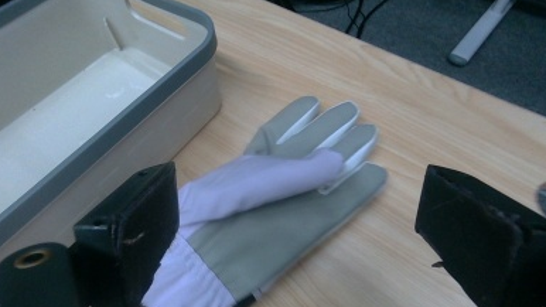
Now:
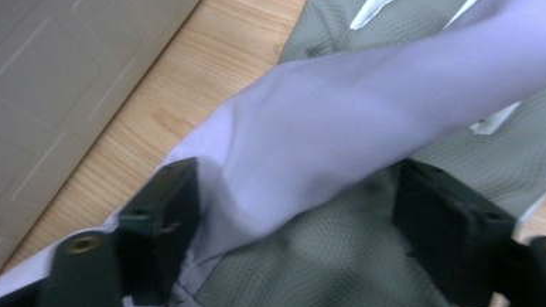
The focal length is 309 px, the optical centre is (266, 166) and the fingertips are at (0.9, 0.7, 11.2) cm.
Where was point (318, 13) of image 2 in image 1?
[264, 134]
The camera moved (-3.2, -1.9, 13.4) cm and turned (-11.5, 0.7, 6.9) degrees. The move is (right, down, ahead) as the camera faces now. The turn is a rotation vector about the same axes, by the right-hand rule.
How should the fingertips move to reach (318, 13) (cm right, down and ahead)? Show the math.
Same point in image 1: (264, 134)
Lens distortion: small
Corrected for the turn = (264, 134) rotated by (11.5, -0.7, -6.9) degrees = (252, 70)
Disparity in x = 252 - 318 = -66 px
Pixels from centre = 252 - 266 = -14 px
Depth = (focal length · move right - pixels from centre · move ahead) / disparity = (309 · (-3.2) - (-14) · 13.4) / (-66) = (-988.8 - (-187.6)) / (-66) = -801.2 / (-66) = 12.1 cm
Right of the camera = (x - centre x) · depth / focal length = (318 - 266) · 12.1 / 309 = 2.0 cm
Down from the camera = (y - centre y) · depth / focal length = (13 - 166) · 12.1 / 309 = -6.0 cm
Offset = (right, down, depth) - fingertips = (2.0, -6.0, 12.1) - (0.9, 0.7, 11.2) = (1.1, -6.7, 0.9) cm
Between the fingers? no
